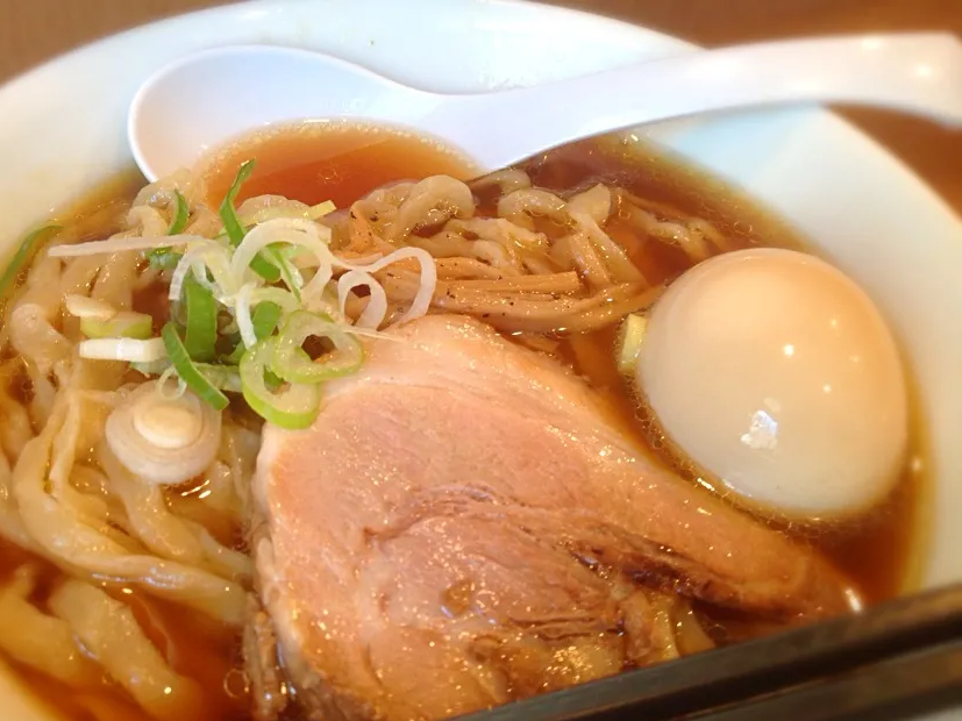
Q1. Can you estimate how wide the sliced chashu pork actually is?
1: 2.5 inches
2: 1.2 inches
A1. 1

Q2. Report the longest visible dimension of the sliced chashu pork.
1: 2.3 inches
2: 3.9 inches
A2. 2

